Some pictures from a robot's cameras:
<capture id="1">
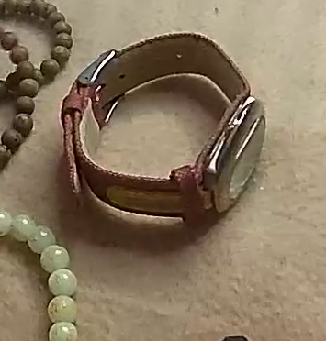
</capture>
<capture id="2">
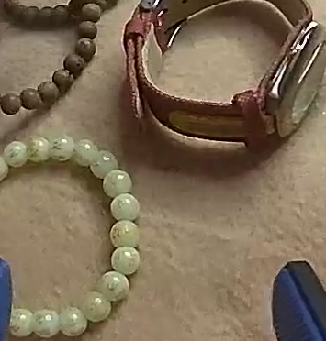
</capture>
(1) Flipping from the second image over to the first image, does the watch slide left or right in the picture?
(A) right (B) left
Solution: B
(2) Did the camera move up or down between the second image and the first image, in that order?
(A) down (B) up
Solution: B
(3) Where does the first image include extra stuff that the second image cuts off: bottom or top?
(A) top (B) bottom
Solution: A
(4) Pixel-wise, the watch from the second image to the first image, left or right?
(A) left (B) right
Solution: A
